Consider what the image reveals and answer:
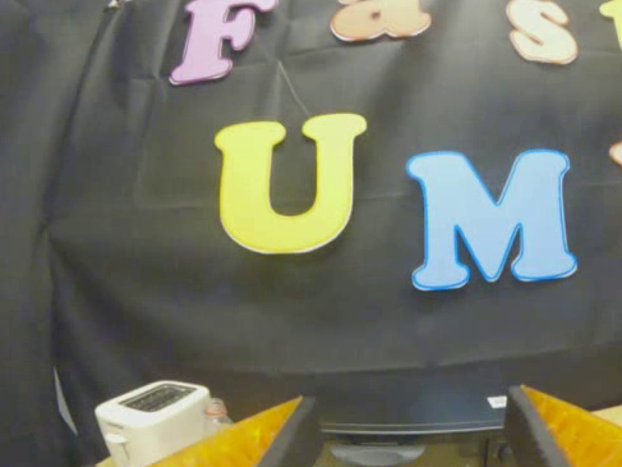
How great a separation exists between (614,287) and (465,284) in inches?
13.83

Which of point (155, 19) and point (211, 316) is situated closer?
point (211, 316)

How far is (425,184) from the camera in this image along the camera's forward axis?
838mm

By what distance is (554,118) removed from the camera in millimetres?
807

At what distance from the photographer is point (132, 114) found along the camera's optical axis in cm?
104.7

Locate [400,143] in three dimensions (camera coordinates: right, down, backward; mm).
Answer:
(194, -226, -870)

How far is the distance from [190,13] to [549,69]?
1.118 metres

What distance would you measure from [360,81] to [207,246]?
570 mm

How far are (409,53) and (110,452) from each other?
1165 millimetres

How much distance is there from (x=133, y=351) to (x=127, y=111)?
0.726m

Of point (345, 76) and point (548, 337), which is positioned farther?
point (345, 76)

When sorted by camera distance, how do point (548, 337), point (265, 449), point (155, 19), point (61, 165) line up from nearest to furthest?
1. point (265, 449)
2. point (548, 337)
3. point (61, 165)
4. point (155, 19)

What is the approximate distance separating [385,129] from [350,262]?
1.138 feet

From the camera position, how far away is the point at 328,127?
89.8cm

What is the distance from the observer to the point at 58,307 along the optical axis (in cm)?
92.6

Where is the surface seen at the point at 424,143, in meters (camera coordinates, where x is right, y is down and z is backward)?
(0.248, -0.226, -0.859)

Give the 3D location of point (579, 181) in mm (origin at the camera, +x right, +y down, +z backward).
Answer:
(599, -132, -770)

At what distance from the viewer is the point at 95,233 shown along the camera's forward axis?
3.136ft

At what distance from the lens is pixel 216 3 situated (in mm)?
1122

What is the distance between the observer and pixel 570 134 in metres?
0.792

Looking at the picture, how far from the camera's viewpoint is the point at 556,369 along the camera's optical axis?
71.3cm

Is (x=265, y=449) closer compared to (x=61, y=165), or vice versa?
(x=265, y=449)

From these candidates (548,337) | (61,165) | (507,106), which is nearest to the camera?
(548,337)
